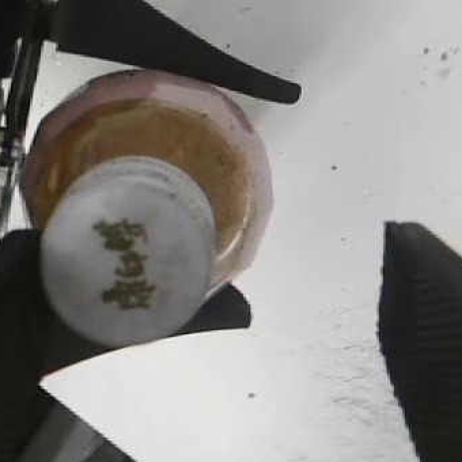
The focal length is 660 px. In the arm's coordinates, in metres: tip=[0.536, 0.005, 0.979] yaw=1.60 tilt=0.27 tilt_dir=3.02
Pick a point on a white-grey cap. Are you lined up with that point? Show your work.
White-grey cap: pixel (128, 267)
Where the gripper would land: (218, 278)
Error right in the picture ≈ -0.016 m
Error up in the picture ≈ 0.003 m
Picture right, in the arm's axes = (cos(yaw), sin(yaw)) = (cos(1.60), sin(1.60)) = (-0.029, 1.000)
Picture up, in the arm's axes = (-sin(yaw), cos(yaw)) = (-1.000, -0.029)
Move = error right × picture right + error up × picture up = -0.016 × (-0.029, 1.000) + 0.003 × (-1.000, -0.029) = (-0.003, -0.016) m
Goal = tip + move = (0.536, 0.005) + (-0.003, -0.016) = (0.533, -0.011) m
Length of the move = √((-0.003)² + (-0.016)²) = 0.016 m
Lined up (within 0.02 m)? 0.016 < 0.02, so yes
